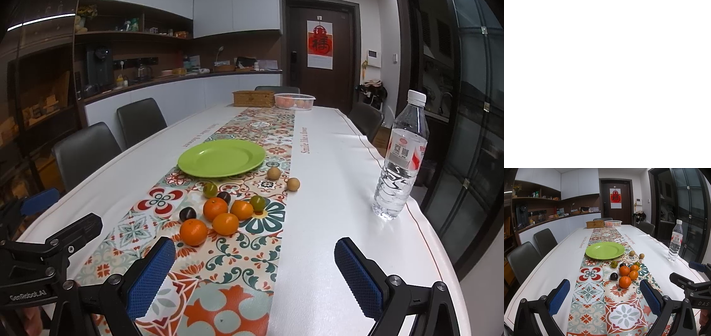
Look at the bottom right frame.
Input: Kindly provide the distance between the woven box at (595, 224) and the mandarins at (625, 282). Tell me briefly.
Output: approx 107.8 cm
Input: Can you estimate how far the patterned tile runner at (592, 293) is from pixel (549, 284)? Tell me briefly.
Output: Just about 18.3 cm.
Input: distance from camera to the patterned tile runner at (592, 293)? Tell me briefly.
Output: It's about 24.0 cm away.
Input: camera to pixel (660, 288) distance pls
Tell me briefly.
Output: It's roughly 22.9 cm from the lens.
